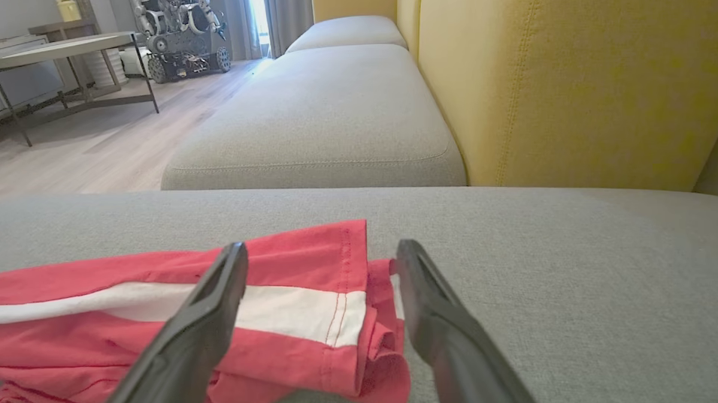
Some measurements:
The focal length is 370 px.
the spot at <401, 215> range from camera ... 16 in
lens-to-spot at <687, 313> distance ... 11 in
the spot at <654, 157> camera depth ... 22 in
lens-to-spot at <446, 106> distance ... 34 in
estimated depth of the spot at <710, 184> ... 22 in
